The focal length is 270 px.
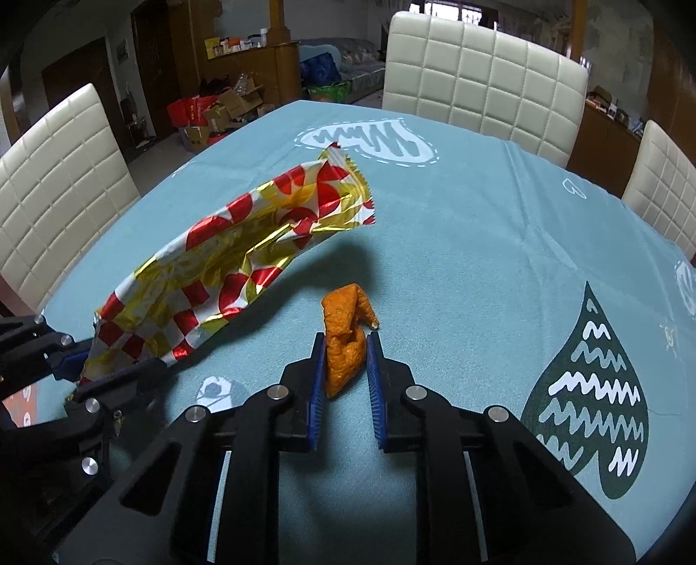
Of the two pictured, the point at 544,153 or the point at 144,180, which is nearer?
the point at 544,153

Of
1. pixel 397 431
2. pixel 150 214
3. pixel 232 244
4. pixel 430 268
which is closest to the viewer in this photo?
pixel 397 431

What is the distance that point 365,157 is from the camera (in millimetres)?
253

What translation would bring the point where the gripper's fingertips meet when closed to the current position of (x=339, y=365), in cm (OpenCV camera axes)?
(-0.4, -0.1, -2.2)

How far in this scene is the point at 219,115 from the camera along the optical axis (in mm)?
1682

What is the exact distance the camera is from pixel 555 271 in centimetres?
16.3

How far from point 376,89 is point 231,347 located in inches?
156.46

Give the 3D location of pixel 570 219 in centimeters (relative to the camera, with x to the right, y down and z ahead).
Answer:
(23.9, -6.4, 20.8)

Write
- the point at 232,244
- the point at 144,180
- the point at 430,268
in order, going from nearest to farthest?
the point at 232,244 < the point at 430,268 < the point at 144,180

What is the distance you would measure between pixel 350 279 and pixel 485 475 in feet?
0.410

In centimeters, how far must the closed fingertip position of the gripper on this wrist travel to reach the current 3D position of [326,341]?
2.2

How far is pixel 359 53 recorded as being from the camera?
3294mm

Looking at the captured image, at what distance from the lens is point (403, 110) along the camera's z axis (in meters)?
0.440

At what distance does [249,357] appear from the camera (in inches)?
4.99

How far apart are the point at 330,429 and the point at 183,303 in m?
0.090

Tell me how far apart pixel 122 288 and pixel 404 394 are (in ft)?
0.377

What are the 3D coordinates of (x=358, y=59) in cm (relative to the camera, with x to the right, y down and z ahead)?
(18.3, -351.3, 323.6)

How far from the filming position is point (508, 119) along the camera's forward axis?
36.7 cm

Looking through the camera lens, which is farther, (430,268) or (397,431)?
(430,268)

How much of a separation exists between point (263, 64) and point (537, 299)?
2279mm

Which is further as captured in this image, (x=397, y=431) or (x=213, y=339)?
(x=213, y=339)

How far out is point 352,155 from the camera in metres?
0.255

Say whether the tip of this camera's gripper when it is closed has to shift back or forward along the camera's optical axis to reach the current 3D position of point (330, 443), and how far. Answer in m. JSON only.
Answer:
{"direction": "back", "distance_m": 0.027}

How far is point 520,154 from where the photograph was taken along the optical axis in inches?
11.49

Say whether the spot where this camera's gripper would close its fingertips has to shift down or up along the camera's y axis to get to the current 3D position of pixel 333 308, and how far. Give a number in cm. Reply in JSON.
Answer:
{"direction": "up", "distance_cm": 2.4}

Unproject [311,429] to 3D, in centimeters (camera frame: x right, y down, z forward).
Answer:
(-1.0, 4.2, 6.7)

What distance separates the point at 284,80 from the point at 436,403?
2244 millimetres
